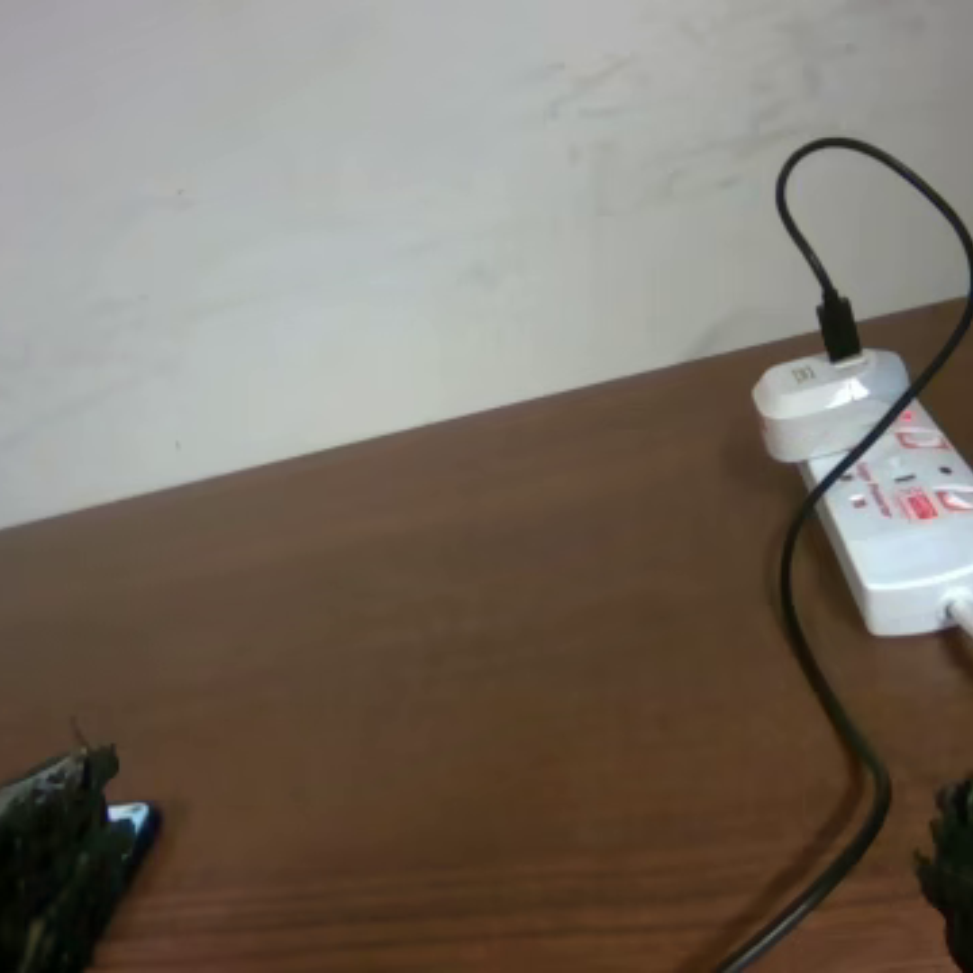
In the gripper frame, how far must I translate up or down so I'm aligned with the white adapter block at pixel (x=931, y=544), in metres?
0.091m down.
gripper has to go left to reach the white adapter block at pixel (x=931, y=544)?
No.
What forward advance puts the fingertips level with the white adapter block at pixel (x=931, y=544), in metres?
Around 0.230m.
